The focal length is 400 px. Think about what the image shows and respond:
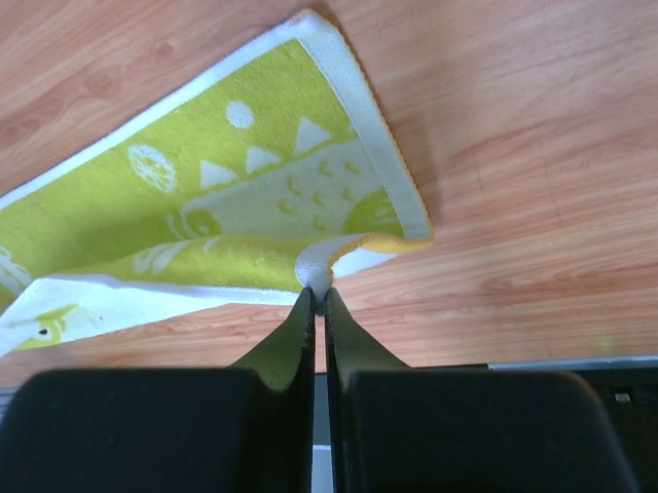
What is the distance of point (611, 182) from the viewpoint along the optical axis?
7.00 inches

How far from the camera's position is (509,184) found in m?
0.190

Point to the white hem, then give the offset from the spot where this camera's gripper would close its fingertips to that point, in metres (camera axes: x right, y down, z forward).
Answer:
(317, 270), offset (-0.002, -0.011, -0.002)

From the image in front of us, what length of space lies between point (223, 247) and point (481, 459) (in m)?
0.227

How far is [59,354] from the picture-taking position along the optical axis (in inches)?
17.81

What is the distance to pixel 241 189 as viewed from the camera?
233mm

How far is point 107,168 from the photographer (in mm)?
247

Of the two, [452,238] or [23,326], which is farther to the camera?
[23,326]

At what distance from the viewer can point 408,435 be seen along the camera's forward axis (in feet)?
0.103

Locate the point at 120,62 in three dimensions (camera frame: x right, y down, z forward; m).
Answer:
(-0.103, -0.092, 0.199)

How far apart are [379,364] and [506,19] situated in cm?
14.2

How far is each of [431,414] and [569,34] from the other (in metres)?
0.169

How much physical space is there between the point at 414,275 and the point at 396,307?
0.107 ft

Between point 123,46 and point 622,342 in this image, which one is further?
point 622,342

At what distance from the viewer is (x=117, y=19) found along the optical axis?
185 mm

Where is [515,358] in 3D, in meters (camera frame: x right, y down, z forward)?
(0.130, 0.078, 0.268)

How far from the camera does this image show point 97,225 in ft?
0.935

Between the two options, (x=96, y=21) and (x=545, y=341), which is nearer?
(x=96, y=21)
